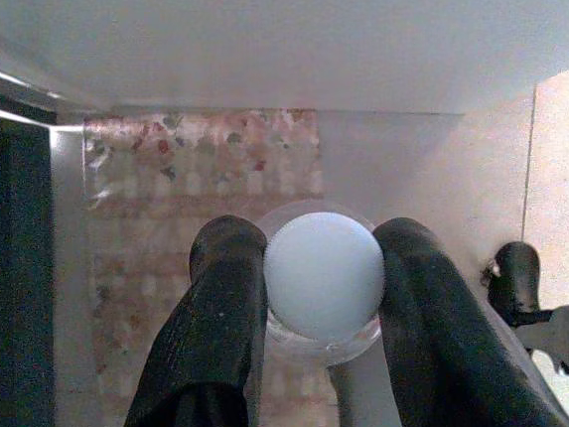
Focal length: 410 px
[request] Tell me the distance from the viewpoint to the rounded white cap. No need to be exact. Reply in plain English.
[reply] Close to 9 cm.
